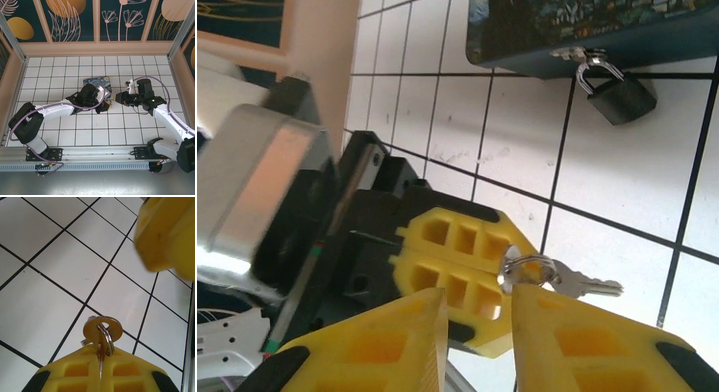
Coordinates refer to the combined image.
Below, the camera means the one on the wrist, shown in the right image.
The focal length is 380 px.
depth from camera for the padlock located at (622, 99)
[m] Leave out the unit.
0.23
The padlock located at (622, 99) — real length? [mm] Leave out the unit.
50
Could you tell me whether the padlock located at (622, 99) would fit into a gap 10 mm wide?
no
